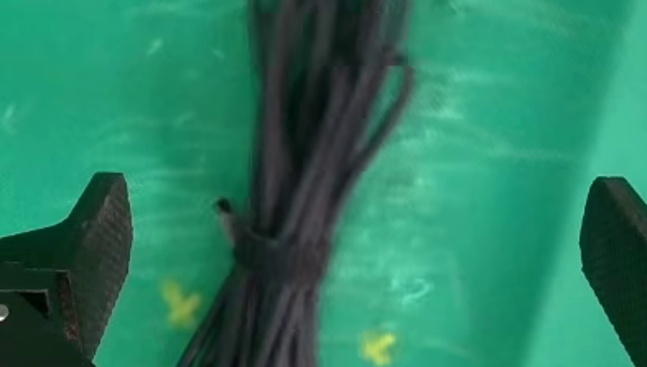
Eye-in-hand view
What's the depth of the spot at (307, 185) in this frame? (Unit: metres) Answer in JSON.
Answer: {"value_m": 0.206}
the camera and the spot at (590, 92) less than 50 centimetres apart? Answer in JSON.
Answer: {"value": true}
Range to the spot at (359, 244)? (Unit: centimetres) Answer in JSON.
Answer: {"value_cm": 22.2}
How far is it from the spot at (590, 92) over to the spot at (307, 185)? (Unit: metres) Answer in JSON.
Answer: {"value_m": 0.087}
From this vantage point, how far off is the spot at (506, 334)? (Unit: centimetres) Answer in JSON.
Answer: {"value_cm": 22.9}
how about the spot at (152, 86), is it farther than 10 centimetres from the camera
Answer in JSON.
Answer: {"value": true}
